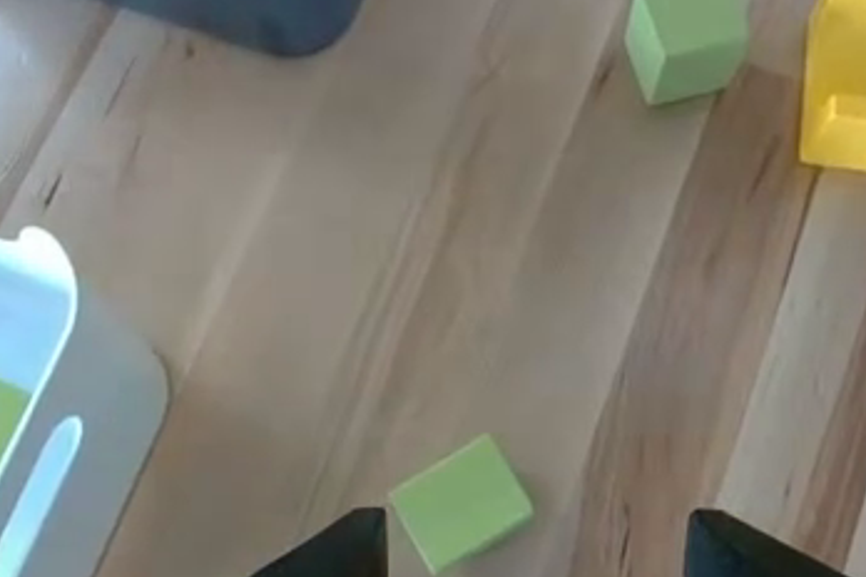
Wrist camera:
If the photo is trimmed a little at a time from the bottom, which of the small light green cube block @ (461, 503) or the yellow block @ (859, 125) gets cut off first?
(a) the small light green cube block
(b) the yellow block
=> (a)
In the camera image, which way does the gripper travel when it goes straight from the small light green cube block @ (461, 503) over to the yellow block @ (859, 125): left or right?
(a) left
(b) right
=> (b)
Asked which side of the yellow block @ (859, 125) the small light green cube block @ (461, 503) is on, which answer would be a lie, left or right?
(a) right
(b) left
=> (a)
